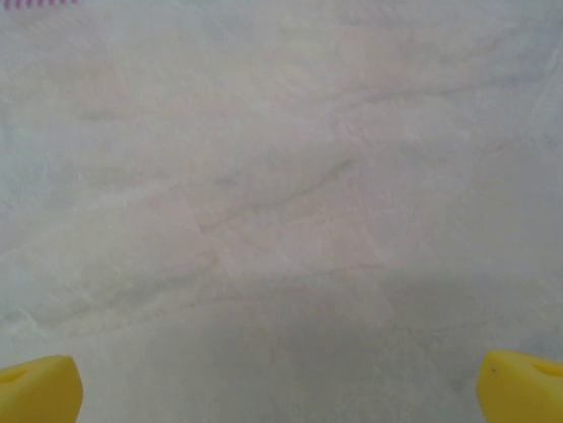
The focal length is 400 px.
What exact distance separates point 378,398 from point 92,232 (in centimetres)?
16.8

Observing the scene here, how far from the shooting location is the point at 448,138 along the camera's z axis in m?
0.24

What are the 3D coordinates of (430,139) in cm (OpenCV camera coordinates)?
(8.8, -4.2, 23.8)

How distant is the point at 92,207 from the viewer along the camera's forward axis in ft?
0.75

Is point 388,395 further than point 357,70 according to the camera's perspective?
No

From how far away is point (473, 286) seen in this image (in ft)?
0.59

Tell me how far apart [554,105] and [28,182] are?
32.8cm

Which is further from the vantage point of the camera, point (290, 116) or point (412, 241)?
point (290, 116)

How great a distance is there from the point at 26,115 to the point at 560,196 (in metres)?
0.35

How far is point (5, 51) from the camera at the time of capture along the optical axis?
1.152 ft

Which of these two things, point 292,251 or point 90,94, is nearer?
point 292,251

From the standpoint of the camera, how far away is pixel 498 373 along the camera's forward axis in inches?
3.38

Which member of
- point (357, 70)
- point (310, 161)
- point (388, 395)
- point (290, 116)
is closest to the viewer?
point (388, 395)

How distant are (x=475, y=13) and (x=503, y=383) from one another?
317 millimetres

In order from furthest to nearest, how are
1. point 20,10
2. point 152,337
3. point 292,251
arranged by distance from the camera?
point 20,10 > point 292,251 > point 152,337

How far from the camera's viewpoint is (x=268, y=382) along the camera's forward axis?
16.2 centimetres

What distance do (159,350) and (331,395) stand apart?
77 millimetres

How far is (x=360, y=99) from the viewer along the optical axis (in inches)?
10.48

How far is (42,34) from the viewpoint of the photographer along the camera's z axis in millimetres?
364

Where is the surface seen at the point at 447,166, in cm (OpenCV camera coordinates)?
(9.2, -2.5, 22.4)

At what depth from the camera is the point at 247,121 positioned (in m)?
0.26

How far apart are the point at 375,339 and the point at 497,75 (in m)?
0.20

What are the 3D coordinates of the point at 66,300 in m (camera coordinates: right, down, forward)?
(-0.107, 0.044, 0.193)
